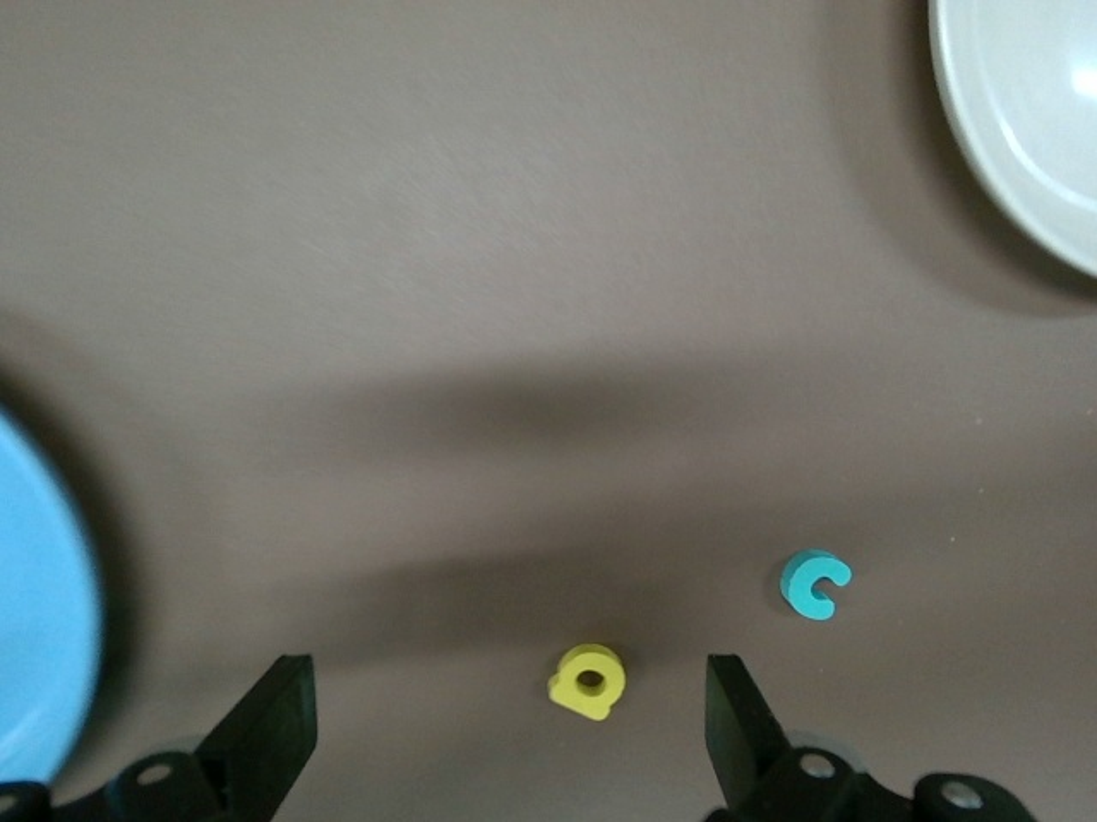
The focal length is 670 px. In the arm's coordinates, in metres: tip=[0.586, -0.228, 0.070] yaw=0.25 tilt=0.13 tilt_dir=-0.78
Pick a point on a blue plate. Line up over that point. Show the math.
Blue plate: at (52, 608)
Going straight down, the gripper lands at: (511, 544)
Offset right in the image ≈ -0.157 m
Offset up in the image ≈ -0.012 m
Image right, in the arm's axes = (cos(yaw), sin(yaw)) = (cos(0.25), sin(0.25)) = (0.969, 0.247)
Image up, in the arm's axes = (-sin(yaw), cos(yaw)) = (-0.247, 0.969)
Move = offset right × image right + offset up × image up = -0.157 × (0.969, 0.247) + (-0.012) × (-0.247, 0.969) = (-0.149, -0.050) m
New position = tip + move = (0.586, -0.228) + (-0.149, -0.050) = (0.437, -0.278) m
Length of the move = √((-0.149)² + (-0.050)²) = 0.157 m
Lined up already (within 0.02 m)? 0.157 ≥ 0.02, so no
